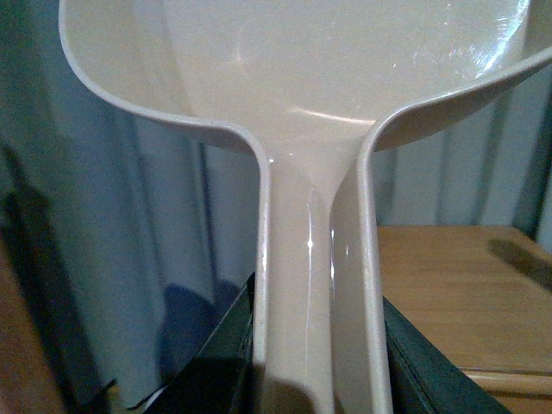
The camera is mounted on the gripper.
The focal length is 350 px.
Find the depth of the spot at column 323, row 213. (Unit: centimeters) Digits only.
10.1

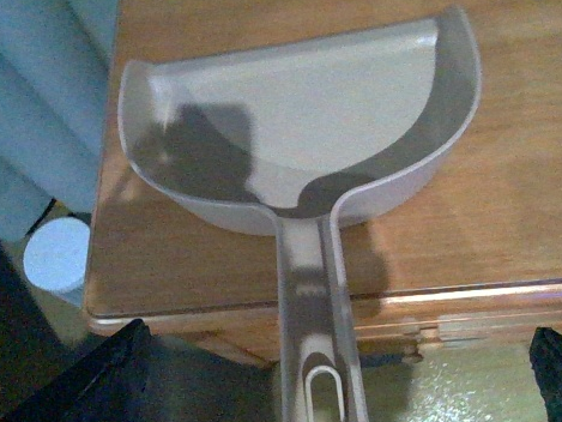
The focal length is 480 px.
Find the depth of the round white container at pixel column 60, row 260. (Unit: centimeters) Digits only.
68.0

